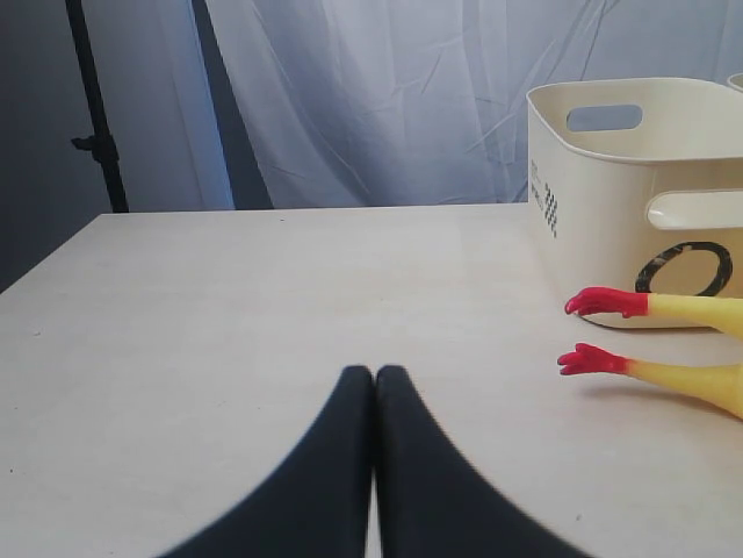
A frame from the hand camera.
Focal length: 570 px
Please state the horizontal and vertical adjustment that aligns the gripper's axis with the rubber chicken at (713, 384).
0.207 m to the right, then 0.126 m down

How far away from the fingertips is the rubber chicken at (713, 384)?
0.314 m

